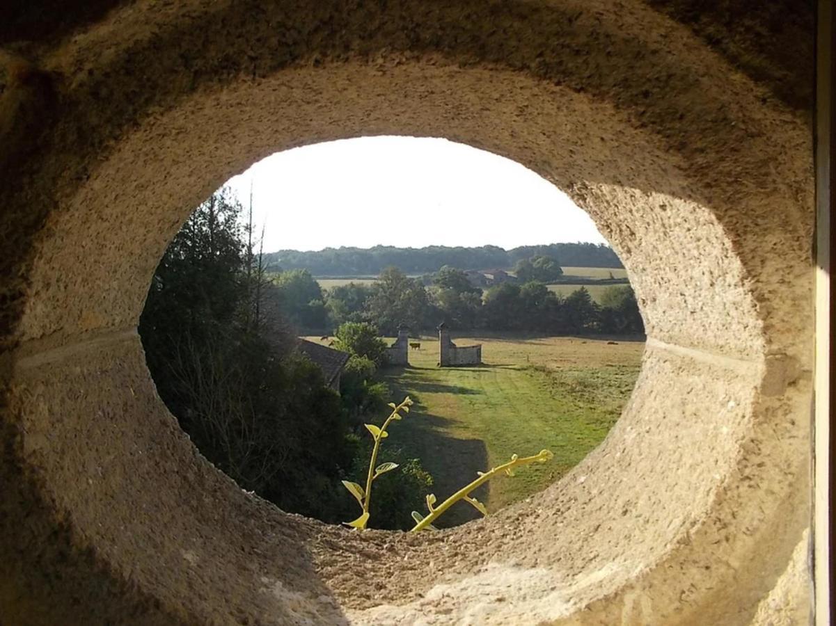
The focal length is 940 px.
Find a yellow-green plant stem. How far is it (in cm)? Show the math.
Position in the image: (478, 483)
Endpoints: (411, 530), (547, 450)
Size in the image = √((547 − 411)² + (530 − 450)²) = 158 px
Real size ≈ 15.0 cm
Distance = focal length × real size ÷ size in the image = 940 × 15.0 ÷ 158 = 89.2 cm
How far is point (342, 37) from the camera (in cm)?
64.4
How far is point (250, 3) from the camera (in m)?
0.65
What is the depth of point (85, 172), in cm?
64.8
